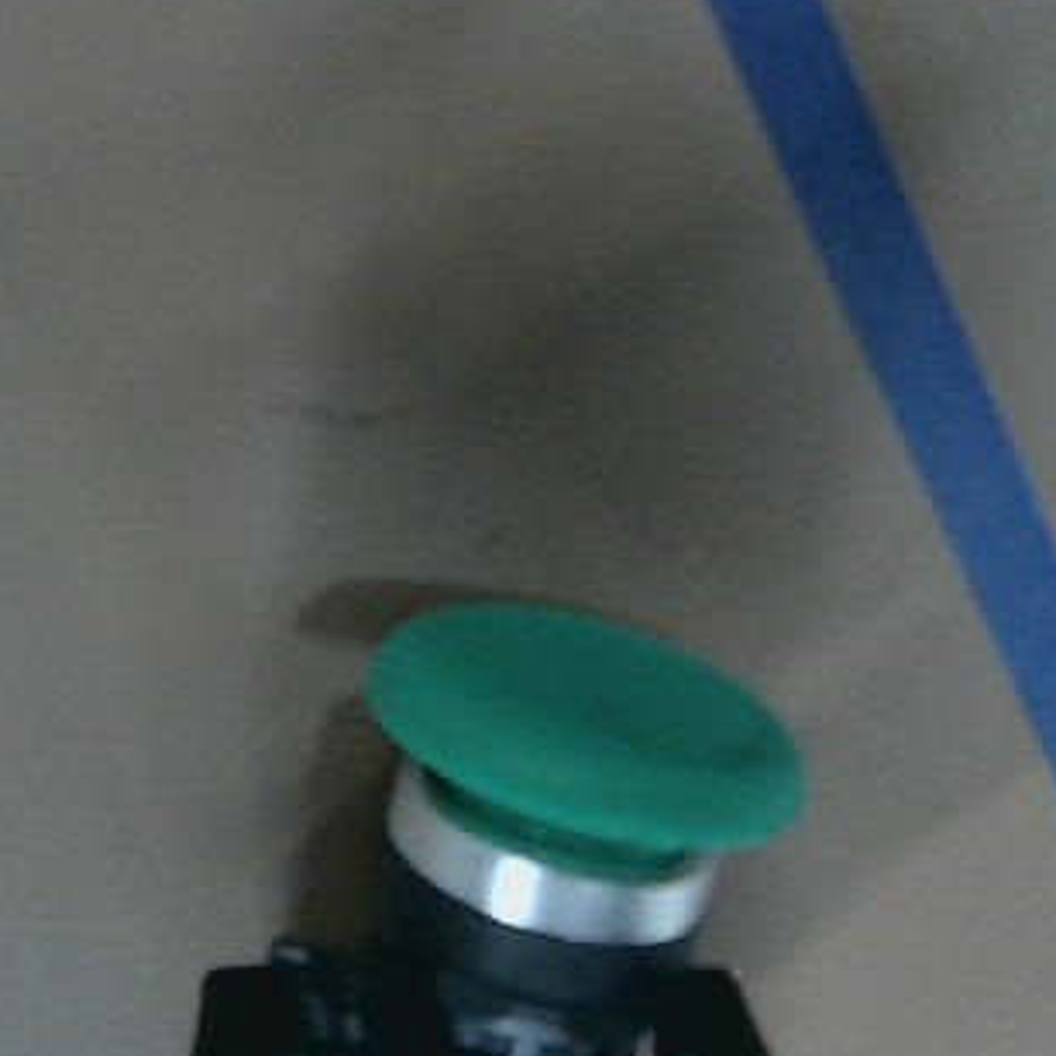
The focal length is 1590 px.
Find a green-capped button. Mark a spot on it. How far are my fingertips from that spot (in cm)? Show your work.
Where the fingertips would meet: pixel (486, 1052), depth ≈ 16.0 cm
Green-capped button: pixel (572, 730), depth ≈ 13.9 cm
Forward = object depth - fingertip depth = 13.9 - 16.0 = -2.1 cm
Right of the fingertips ≈ 0.6 cm
Down from the fingertips ≈ -3.6 cm
Straight-line distance = sqrt(forward^2 + right^2 + down^2) = sqrt((-2.1)^2 + 0.6^2 + (-3.6)^2) = 4.2 cm
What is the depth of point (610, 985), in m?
0.141
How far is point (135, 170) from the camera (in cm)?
14.2
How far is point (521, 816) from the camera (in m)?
0.141
